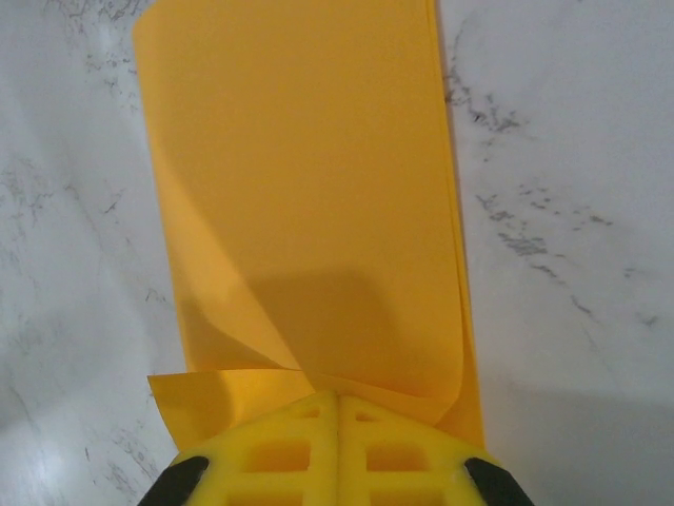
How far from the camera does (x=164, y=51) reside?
0.115m

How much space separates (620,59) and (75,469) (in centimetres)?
32.2

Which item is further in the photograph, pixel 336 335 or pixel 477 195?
pixel 336 335

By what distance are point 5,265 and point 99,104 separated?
21.1cm

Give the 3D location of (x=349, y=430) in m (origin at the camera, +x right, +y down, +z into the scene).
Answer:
(0.002, 0.030, 0.072)

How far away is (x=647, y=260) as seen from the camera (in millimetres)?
54

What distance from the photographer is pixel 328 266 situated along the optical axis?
8.9cm

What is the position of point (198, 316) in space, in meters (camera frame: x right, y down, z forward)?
(-0.042, 0.018, 0.127)

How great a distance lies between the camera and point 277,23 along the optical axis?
87mm

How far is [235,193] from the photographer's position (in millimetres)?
105

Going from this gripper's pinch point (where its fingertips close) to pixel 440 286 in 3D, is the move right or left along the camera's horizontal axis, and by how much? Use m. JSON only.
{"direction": "right", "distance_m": 0.018}

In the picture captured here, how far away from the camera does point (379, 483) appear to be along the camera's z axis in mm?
58

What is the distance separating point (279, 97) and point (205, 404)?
9.8 centimetres

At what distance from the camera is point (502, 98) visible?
6.3 cm

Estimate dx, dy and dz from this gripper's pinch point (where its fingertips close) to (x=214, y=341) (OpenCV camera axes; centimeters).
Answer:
(-3.7, -1.1, 3.1)

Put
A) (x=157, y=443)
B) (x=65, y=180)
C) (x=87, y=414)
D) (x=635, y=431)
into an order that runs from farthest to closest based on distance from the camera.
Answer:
(x=87, y=414) → (x=65, y=180) → (x=157, y=443) → (x=635, y=431)

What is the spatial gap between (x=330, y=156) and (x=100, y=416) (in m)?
0.198

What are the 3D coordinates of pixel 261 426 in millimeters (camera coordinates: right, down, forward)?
(-13, 30, 74)

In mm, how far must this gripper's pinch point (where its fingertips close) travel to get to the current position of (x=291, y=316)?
25

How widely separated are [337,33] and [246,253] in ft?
0.181

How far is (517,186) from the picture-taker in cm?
6.3

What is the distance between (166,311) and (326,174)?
0.089 meters

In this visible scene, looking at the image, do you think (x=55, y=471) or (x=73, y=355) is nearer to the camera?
(x=73, y=355)

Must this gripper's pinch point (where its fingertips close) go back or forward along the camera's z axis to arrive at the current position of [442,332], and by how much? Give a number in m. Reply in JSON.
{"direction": "back", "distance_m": 0.019}

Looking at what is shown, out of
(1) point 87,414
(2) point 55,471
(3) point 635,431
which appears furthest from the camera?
(2) point 55,471

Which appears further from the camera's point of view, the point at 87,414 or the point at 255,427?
the point at 87,414

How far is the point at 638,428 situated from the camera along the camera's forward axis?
57mm
